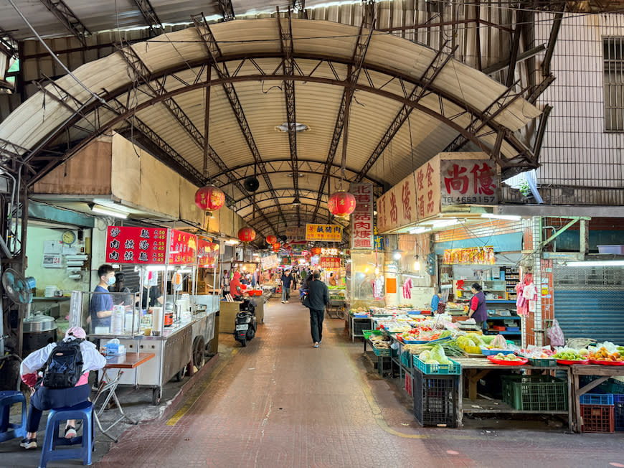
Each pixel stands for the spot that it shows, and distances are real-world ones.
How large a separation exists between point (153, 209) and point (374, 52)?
18.0ft

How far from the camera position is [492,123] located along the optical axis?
740 cm

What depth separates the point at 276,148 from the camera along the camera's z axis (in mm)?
14750

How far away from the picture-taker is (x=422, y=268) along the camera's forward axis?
526 inches

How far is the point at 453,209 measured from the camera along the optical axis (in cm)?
700

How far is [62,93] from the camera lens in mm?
6434

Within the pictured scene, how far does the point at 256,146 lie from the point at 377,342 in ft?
28.6

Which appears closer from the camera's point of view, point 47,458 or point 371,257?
point 47,458

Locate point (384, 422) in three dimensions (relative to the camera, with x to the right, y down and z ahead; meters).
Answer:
(1.00, 2.60, 5.48)

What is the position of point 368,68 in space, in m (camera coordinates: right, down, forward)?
(1.10, -3.23, 7.75)

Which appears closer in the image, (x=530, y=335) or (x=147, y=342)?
(x=147, y=342)

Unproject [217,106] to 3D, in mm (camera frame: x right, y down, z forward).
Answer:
(-2482, -3350, 10430)

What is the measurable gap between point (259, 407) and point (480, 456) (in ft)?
10.1

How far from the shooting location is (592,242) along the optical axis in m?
7.89

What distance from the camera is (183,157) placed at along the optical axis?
42.2 feet

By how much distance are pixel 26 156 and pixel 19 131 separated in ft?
1.85

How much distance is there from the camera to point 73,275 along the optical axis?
8.83 meters

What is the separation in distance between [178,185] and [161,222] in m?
1.10

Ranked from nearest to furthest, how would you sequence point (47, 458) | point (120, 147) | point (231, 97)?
point (47, 458) → point (120, 147) → point (231, 97)

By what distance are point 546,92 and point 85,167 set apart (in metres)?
8.64

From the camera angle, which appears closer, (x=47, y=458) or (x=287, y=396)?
(x=47, y=458)

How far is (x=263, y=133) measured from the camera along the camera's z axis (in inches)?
512

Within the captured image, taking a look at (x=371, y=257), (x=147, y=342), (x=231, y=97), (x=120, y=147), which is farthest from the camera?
(x=371, y=257)
